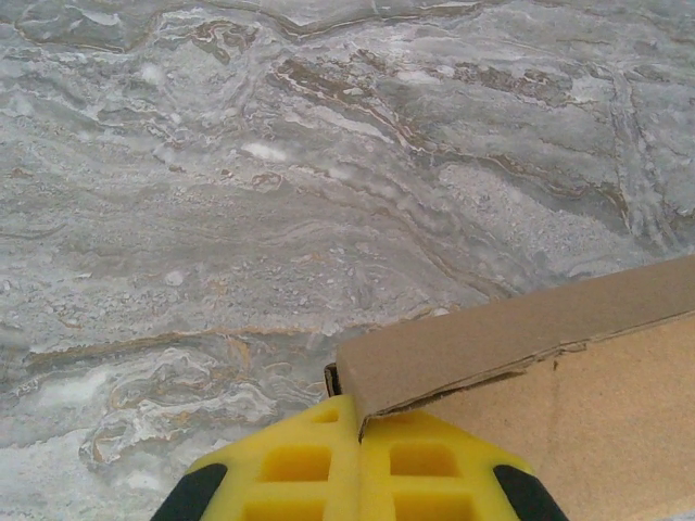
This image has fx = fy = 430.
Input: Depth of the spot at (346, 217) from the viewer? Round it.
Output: 31 cm
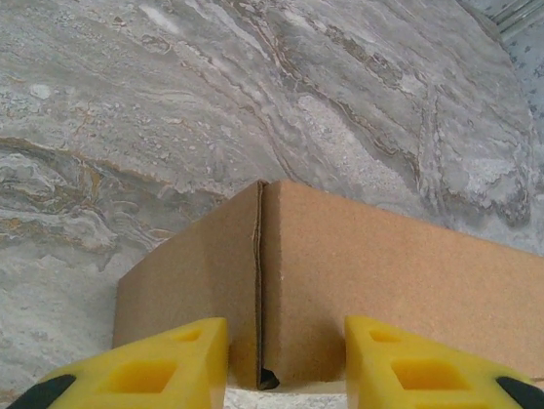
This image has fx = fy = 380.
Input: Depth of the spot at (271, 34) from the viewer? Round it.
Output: 36 cm
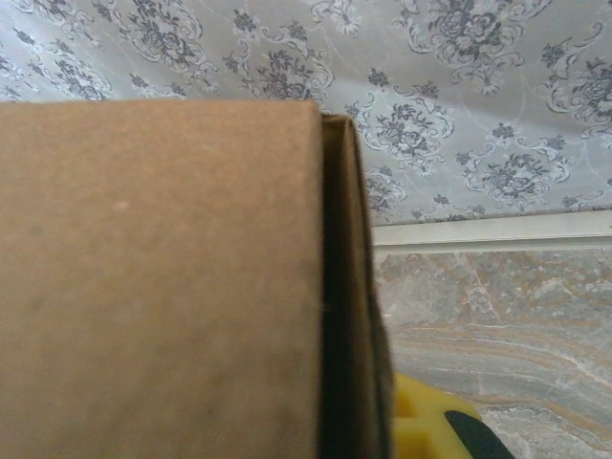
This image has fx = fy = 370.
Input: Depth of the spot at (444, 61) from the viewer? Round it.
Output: 21 cm
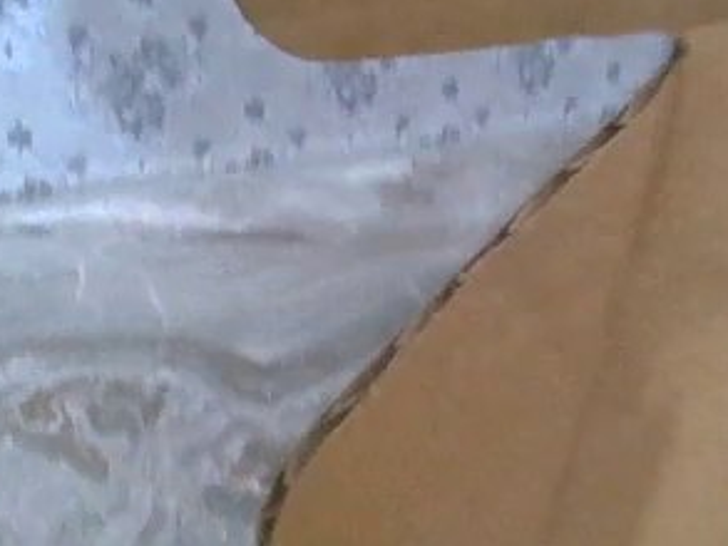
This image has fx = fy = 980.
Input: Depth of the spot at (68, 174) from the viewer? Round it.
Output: 47 cm
